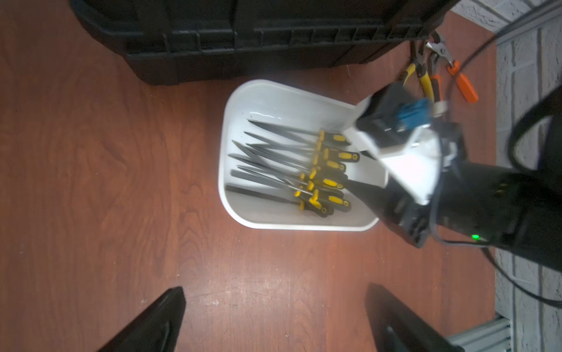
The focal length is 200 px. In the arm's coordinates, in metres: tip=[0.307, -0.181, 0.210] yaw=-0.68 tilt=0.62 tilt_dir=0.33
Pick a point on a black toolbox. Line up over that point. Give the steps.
Black toolbox: at (180, 40)
Spot straight below the gripper: (227, 225)
Gap right in the image: about -0.053 m
Gap up in the image: about 0.163 m
Image right, in the arm's axes = (cos(yaw), sin(yaw)) = (cos(-0.68), sin(-0.68)) = (0.778, -0.629)
Image up, in the arm's axes = (-sin(yaw), cos(yaw)) = (0.629, 0.778)
Move = gap right * image right + gap up * image up = -0.053 * (0.778, -0.629) + 0.163 * (0.629, 0.778) = (0.061, 0.160) m
Goal = tip + move = (0.307, -0.181) + (0.061, 0.160) = (0.368, -0.021) m
Distance to move = sqrt(0.061^2 + 0.160^2) = 0.171 m
Lined up before moving (within 0.02 m)? 0.171 >= 0.02, so no
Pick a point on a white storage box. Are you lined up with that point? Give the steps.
White storage box: at (262, 100)
Spot straight below the gripper: (227, 225)
Gap right in the image: about 0.041 m
Gap up in the image: about 0.161 m
Image right, in the arm's axes = (cos(yaw), sin(yaw)) = (cos(-0.68), sin(-0.68)) = (0.778, -0.629)
Image up, in the arm's axes = (-sin(yaw), cos(yaw)) = (0.629, 0.778)
Move = gap right * image right + gap up * image up = 0.041 * (0.778, -0.629) + 0.161 * (0.629, 0.778) = (0.133, 0.099) m
Goal = tip + move = (0.307, -0.181) + (0.133, 0.099) = (0.440, -0.082) m
Distance to move = sqrt(0.133^2 + 0.099^2) = 0.166 m
Lined up (within 0.02 m)? 0.166 >= 0.02, so no
